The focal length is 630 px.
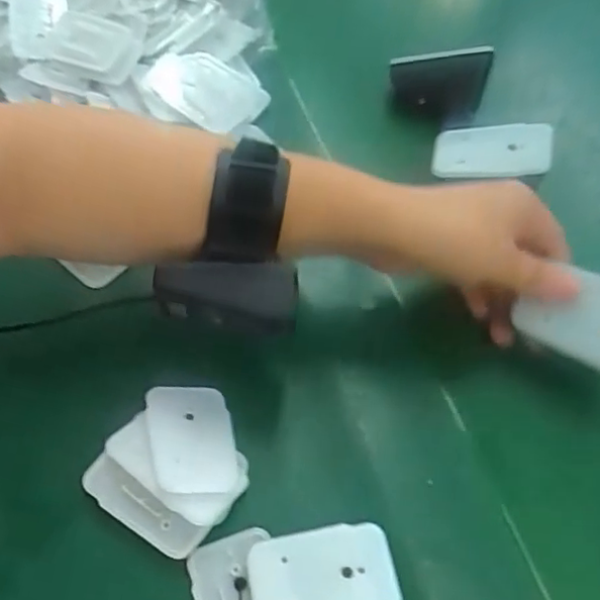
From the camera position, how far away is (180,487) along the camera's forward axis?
0.297 metres

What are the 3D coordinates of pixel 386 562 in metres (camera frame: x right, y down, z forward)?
(0.039, 0.128, 0.303)

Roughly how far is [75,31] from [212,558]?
37.4 centimetres

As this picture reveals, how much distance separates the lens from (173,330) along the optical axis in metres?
0.367

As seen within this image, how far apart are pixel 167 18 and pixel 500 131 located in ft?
0.803

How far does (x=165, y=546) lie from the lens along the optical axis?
298 mm

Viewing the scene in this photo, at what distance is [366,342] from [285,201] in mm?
115

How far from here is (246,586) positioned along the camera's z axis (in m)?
0.297

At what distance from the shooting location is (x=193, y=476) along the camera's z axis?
11.93 inches

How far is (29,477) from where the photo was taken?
32.1 cm

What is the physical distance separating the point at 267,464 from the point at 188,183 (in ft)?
0.513

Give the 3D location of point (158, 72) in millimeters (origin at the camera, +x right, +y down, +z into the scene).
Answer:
(-105, -159, 456)

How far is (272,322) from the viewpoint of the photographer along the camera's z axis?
302 mm

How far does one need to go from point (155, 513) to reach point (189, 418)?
0.052 meters

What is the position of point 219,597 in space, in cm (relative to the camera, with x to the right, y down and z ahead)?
(-4.1, 14.5, 29.3)

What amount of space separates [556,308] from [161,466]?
0.728 feet

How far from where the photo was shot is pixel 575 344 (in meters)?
0.351

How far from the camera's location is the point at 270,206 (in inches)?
12.01
